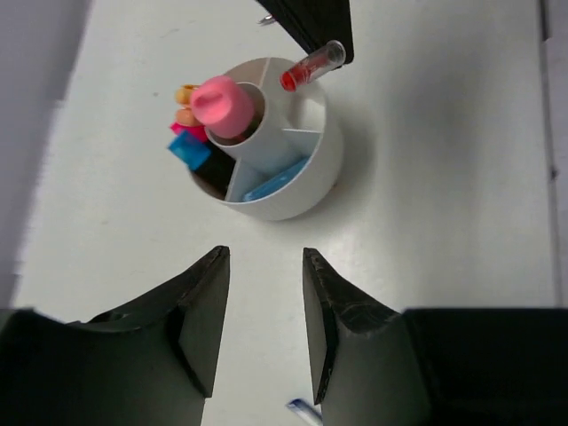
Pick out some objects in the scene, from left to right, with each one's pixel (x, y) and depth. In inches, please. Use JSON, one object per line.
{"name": "blue plastic object", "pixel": [186, 146], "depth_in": 12.9}
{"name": "pink marker", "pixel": [198, 131], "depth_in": 13.0}
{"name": "blue capped black marker", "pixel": [206, 161], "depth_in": 13.2}
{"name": "pink marker", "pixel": [221, 105], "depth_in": 10.4}
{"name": "blue plastic object", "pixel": [281, 179], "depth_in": 12.8}
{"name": "white round desk organizer", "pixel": [300, 123], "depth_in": 15.3}

